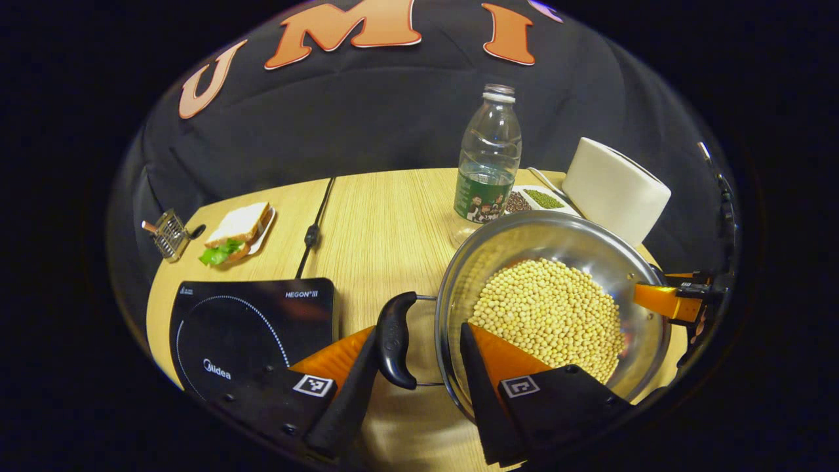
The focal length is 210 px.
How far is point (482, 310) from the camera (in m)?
0.186
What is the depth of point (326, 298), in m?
0.158
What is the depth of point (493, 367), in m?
0.082
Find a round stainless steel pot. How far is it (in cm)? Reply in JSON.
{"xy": [497, 249], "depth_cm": 20.1}
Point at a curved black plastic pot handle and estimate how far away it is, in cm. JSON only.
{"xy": [394, 341], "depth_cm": 11.6}
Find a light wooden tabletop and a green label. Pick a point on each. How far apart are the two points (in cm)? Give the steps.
Light wooden tabletop: at (381, 223), depth ≈ 31.5 cm
Green label: at (484, 196), depth ≈ 21.8 cm
Difference across the image ≈ 13.2 cm
Depth difference = 31.5 − 21.8 = 9.7 cm
Total distance = √(difference across the image² + depth difference²) = √(13.2² + 9.7²) = 16.4 cm
